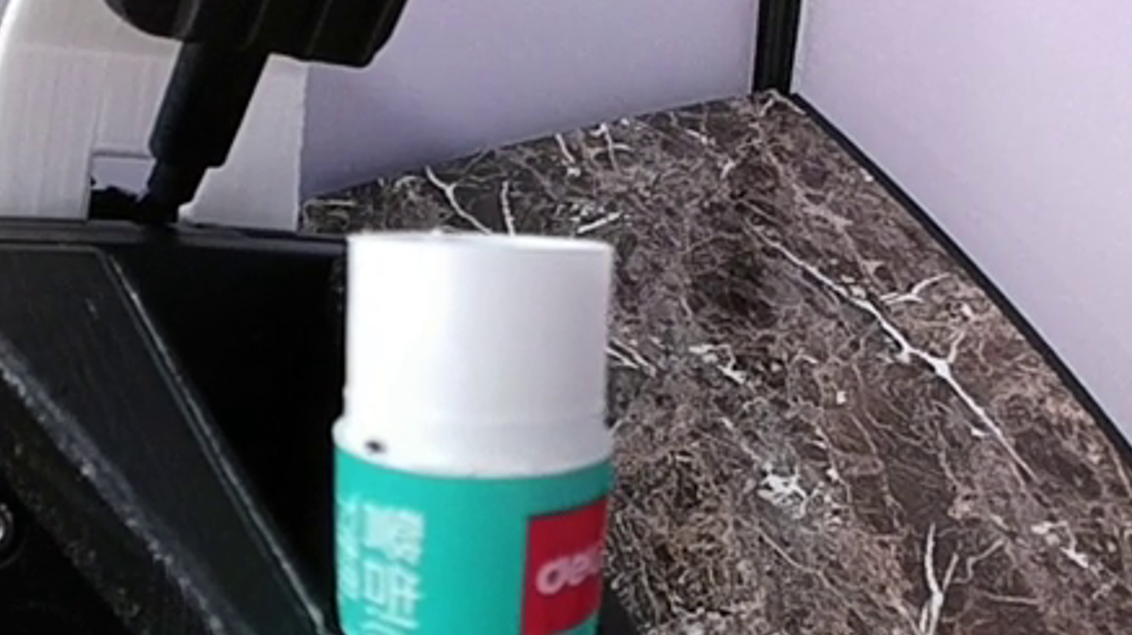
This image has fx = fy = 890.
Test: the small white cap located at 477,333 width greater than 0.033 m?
No
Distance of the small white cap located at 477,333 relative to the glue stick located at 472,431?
0.007 m
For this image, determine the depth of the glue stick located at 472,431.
0.059 m
